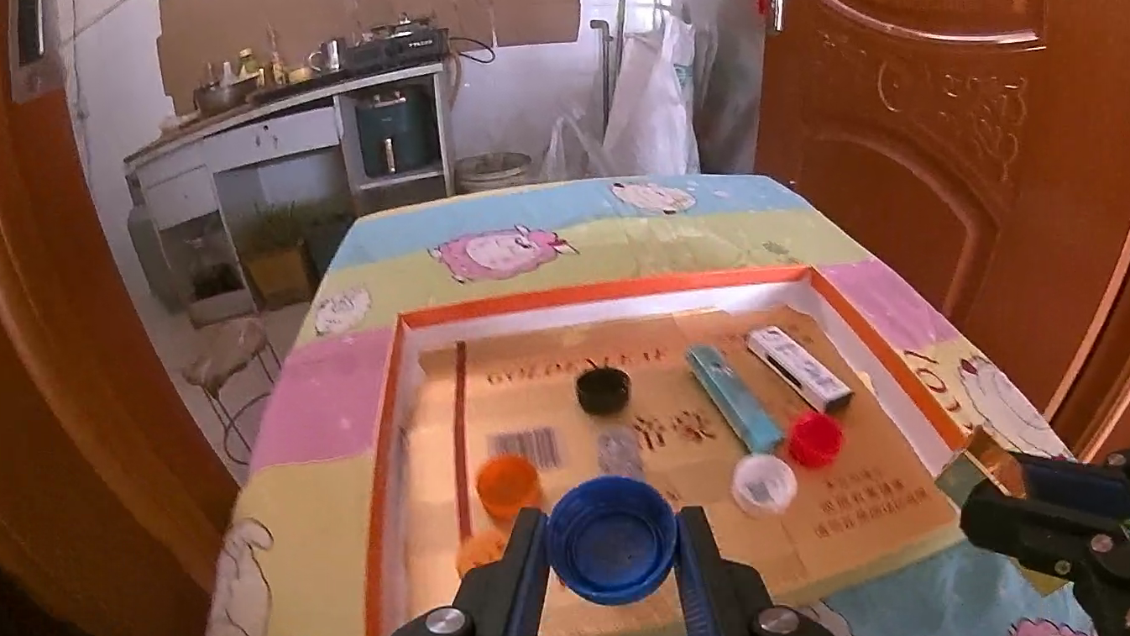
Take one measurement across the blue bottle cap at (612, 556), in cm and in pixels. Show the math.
True span ≈ 3.0 cm
Opposite edges: (612, 476), (612, 604)
Apparent span = 604 - 476 = 128 px
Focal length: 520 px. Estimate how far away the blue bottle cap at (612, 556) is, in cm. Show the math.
Depth = focal length · true span / apparent span = 520 · 3.0 / 128 = 12.2 cm
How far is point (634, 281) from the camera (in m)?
0.342
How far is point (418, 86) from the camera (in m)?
1.364
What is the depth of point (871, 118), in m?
0.684
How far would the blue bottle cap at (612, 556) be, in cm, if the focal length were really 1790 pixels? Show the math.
Depth = focal length · true span / apparent span = 1790 · 3.0 / 128 = 42.0 cm
